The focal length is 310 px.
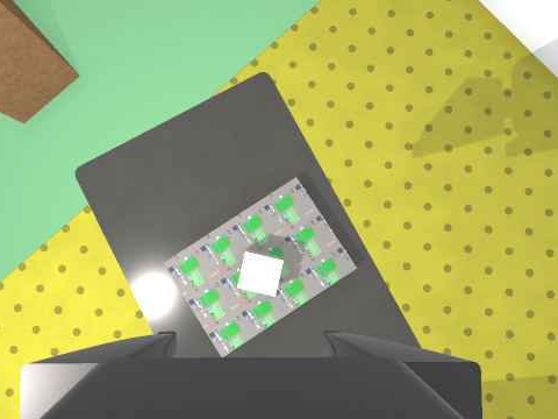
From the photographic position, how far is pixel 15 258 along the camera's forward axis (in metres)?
1.270

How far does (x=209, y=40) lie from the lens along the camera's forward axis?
1430mm

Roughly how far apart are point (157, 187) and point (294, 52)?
0.312 m

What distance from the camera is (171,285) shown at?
1.527 feet

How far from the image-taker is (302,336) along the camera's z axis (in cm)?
48.1

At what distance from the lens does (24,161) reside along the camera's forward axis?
130.3 cm

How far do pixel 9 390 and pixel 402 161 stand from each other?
0.702 metres

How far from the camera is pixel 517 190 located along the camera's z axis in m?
0.532

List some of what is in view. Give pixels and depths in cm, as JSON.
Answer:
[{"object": "block", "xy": [260, 272], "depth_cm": 39.0}, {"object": "book", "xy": [267, 233], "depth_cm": 45.5}]

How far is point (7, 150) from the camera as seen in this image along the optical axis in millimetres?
1297

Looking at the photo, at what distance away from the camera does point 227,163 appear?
0.488m

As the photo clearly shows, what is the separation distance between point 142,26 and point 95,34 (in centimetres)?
22.2

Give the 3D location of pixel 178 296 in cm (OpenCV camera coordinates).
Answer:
(-15.8, 13.4, 46.6)

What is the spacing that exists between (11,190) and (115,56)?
779 millimetres

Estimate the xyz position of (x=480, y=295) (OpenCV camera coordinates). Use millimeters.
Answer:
(305, 131, 514)

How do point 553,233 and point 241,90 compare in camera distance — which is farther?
point 553,233

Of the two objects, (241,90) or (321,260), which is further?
(241,90)
